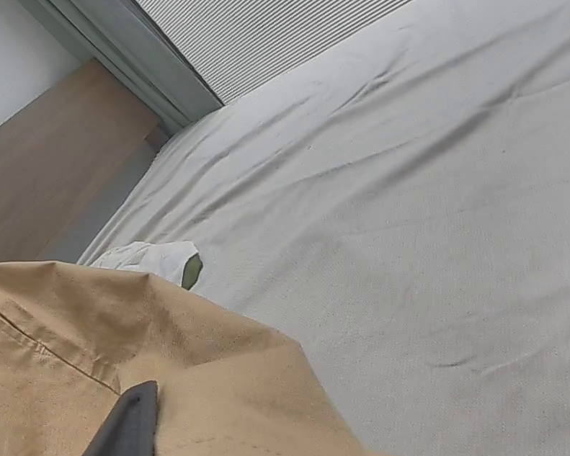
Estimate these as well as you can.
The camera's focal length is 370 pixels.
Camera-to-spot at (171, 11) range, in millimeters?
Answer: About 1212 millimeters.
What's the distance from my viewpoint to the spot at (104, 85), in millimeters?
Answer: About 1277 millimeters.
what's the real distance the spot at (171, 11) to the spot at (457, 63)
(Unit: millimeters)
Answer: About 1091 millimeters.
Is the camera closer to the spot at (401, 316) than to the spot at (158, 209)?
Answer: Yes.
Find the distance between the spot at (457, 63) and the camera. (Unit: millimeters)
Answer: About 556 millimeters.
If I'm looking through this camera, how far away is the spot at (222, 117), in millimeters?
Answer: About 1231 millimeters.
